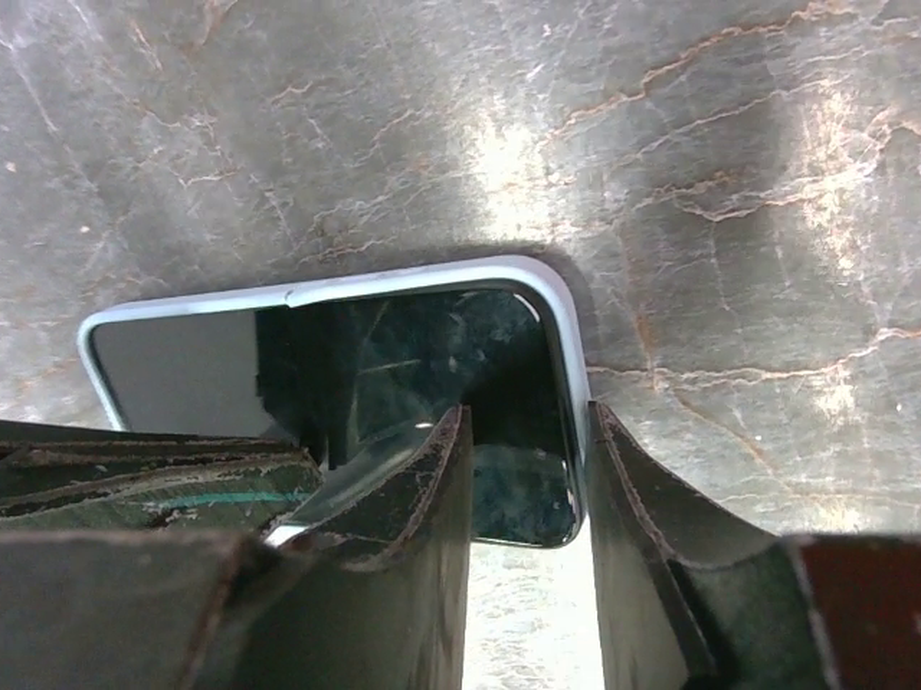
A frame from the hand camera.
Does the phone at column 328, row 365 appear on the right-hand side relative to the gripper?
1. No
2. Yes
1
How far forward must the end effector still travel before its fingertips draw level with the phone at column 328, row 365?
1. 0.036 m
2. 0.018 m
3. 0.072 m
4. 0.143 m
2
